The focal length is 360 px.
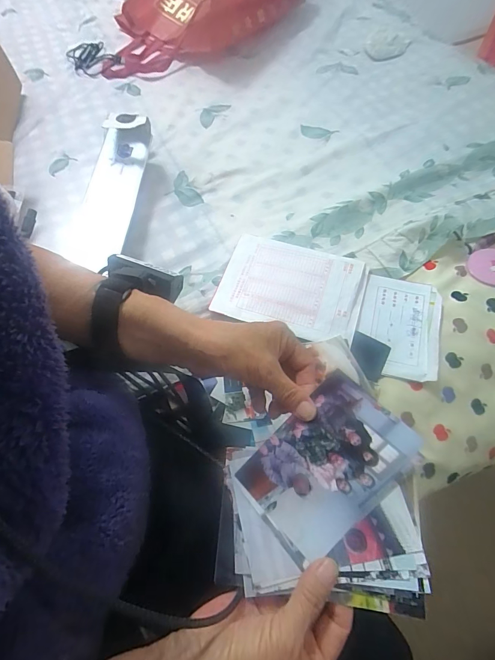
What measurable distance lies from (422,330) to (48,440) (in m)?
0.447

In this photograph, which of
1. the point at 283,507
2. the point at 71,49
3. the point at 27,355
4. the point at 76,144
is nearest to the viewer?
the point at 27,355

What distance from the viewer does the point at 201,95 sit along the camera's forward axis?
29.81 inches

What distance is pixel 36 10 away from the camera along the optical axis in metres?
1.014

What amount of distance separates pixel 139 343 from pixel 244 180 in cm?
43.2

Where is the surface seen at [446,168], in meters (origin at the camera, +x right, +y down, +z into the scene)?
(0.336, -0.274, 0.601)

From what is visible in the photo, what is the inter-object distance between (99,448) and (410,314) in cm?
40.5

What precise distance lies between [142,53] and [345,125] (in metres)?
0.557

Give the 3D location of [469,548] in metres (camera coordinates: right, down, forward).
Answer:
(0.531, 0.522, 0.850)

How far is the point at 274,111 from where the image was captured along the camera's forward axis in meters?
0.712

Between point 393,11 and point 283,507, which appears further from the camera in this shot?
point 393,11

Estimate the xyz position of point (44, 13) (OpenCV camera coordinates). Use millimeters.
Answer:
(-578, -899, 1010)

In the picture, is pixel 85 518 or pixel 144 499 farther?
pixel 144 499

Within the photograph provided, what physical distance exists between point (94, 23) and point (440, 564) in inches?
64.37

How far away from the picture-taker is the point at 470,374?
0.454m

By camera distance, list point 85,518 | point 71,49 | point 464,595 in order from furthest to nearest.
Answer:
point 71,49 → point 464,595 → point 85,518

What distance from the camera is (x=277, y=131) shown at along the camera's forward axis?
68.2 cm

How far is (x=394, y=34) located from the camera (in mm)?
821

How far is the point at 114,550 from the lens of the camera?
0.821 feet

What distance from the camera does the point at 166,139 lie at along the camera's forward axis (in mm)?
685

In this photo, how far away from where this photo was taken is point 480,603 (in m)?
0.782

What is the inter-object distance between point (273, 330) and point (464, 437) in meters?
0.312

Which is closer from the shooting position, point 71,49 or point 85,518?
point 85,518
